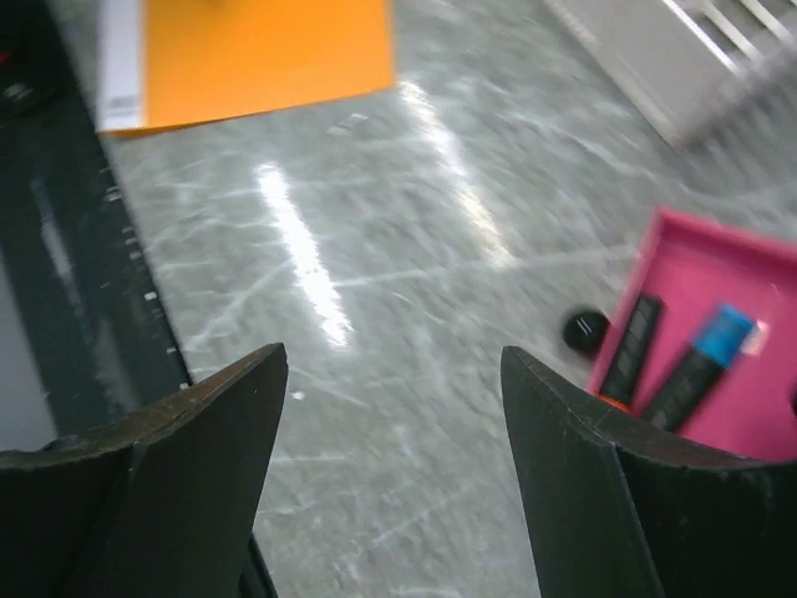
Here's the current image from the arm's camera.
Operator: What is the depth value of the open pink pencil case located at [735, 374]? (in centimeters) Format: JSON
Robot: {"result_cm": 30.1}
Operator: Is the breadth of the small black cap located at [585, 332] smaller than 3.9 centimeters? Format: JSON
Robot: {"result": true}
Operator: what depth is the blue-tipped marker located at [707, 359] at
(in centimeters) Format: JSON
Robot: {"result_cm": 29.1}
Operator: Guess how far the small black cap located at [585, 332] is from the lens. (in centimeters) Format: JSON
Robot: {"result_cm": 29.9}
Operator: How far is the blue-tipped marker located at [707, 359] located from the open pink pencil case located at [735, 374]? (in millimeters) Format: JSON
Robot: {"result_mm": 28}
